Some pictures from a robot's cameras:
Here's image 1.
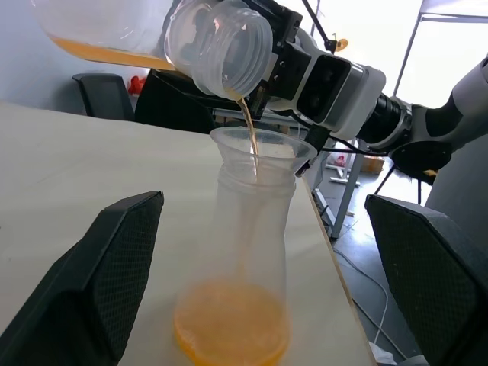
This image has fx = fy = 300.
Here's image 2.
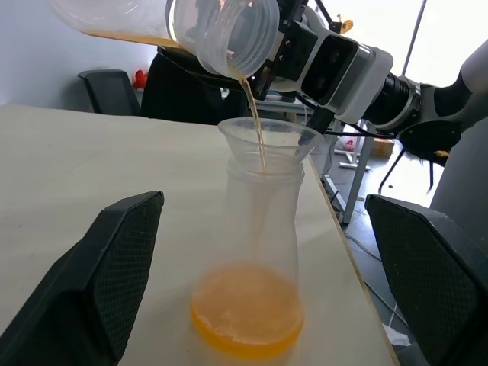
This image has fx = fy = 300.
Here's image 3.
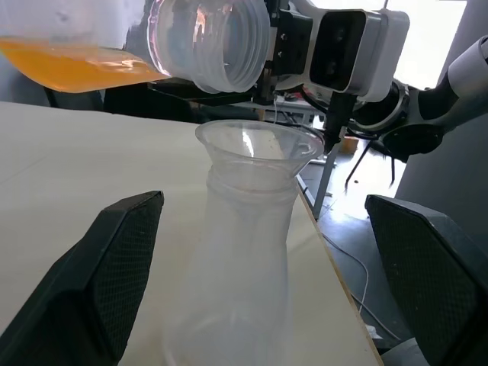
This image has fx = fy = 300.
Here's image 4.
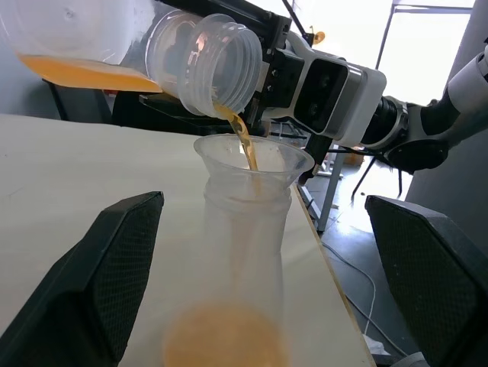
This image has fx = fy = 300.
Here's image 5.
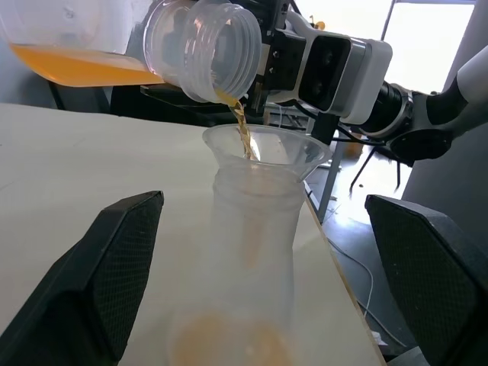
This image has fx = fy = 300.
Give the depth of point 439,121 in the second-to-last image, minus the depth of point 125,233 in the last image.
19.9cm
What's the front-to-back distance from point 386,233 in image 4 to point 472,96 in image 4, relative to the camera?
15.7cm
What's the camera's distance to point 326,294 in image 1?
31.0cm
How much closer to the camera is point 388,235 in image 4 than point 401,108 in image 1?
19.4cm
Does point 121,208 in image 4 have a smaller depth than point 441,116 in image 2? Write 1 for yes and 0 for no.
1
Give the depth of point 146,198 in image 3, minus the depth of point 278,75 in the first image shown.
-11.3cm
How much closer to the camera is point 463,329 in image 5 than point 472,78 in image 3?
17.0cm
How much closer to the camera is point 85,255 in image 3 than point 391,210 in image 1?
2.5cm
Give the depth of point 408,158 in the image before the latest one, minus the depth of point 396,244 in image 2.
21.2cm
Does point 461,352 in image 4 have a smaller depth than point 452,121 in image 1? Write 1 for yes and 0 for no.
1
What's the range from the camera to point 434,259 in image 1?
6.7cm
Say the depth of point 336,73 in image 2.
22.2cm
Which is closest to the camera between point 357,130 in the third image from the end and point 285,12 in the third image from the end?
point 285,12 in the third image from the end
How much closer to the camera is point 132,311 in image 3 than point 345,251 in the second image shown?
28.5cm
